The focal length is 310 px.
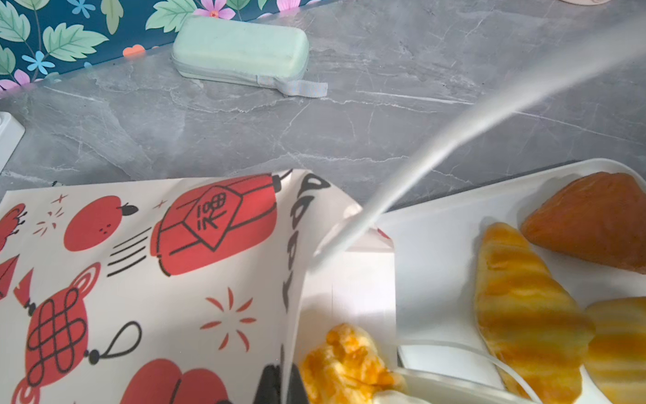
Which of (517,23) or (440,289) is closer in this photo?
(440,289)

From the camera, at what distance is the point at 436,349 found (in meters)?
0.281

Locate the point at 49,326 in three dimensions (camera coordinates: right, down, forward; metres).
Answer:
(-0.150, 0.064, 0.150)

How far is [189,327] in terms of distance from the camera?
13.2cm

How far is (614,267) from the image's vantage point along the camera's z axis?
321 millimetres

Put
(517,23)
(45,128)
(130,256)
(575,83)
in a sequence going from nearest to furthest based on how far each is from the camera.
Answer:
(130,256) < (45,128) < (575,83) < (517,23)

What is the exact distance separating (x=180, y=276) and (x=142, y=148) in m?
0.264

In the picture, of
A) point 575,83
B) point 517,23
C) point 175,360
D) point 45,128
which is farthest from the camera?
point 517,23

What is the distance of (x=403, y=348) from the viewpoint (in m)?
0.276

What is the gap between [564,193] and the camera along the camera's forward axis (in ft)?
1.099

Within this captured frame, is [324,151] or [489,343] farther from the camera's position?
[324,151]

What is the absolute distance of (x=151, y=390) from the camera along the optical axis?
0.121 meters

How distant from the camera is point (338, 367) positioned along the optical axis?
0.165 m

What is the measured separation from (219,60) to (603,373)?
0.465m

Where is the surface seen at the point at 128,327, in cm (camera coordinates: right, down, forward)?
(-9.5, 5.7, 13.8)

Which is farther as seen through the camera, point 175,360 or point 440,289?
point 440,289

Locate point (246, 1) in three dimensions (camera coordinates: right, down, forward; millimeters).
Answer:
(-120, -285, 463)

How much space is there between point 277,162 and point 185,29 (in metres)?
0.208

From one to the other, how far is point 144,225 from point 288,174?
0.307 feet

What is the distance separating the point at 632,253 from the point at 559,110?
0.190 metres

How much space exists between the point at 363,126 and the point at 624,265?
270 millimetres

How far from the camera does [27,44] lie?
0.364m

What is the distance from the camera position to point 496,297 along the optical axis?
273 millimetres
